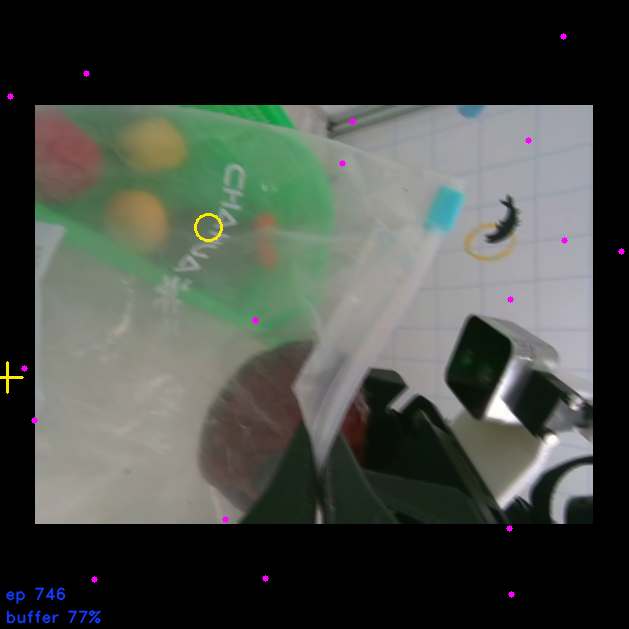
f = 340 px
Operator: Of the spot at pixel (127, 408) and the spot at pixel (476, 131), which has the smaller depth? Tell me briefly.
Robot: The spot at pixel (127, 408), by the look of it.
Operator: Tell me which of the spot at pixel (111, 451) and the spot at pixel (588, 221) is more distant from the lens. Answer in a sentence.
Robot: The spot at pixel (588, 221) is the more distant one.
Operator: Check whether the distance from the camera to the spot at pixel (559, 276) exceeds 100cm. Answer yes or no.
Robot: no
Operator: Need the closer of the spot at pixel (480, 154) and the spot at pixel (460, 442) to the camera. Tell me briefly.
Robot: Closer: the spot at pixel (460, 442)
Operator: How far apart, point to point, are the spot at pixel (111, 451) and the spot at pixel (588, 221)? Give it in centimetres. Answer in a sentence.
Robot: I get 73.0cm.
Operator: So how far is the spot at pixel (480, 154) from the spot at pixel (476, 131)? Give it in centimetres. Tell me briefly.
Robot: approx 4.3cm
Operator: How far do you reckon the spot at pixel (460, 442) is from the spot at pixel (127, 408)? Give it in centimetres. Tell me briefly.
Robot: Around 31.6cm, point to point.
